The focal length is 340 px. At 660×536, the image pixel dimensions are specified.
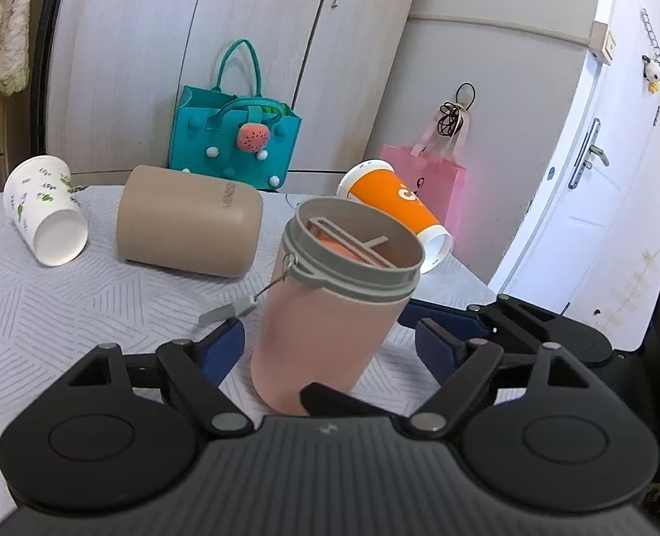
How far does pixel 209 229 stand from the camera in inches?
8.79

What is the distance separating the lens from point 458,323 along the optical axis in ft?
0.570

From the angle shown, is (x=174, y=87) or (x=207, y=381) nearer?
(x=207, y=381)

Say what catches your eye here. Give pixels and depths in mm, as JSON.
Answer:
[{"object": "white paper cup", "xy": [46, 210], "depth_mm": 176}, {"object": "teal bag", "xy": [234, 142], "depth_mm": 697}, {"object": "pink cup", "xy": [336, 301], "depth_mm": 125}, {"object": "pink bag", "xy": [427, 183], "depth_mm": 910}, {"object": "wardrobe", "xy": [150, 56], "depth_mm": 613}, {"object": "beige cup", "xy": [189, 221], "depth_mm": 217}]

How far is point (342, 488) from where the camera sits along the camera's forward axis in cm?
4.6

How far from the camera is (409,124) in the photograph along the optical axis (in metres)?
1.032

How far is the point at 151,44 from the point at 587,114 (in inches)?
43.61

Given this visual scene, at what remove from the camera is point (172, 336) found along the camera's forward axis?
198 millimetres

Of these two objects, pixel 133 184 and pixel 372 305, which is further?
pixel 133 184

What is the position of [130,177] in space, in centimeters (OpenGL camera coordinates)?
(-14.2, 6.3, -20.5)

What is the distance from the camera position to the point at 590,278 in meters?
1.252

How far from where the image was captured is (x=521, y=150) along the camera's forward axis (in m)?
0.719

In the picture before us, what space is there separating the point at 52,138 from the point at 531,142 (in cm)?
119.0

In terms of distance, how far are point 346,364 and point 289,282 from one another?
0.048m

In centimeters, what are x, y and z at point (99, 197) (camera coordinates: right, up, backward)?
(-24.4, 7.1, -29.1)

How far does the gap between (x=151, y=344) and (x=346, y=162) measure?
1097mm

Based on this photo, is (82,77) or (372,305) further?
(82,77)

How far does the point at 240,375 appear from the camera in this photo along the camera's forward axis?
7.61 inches
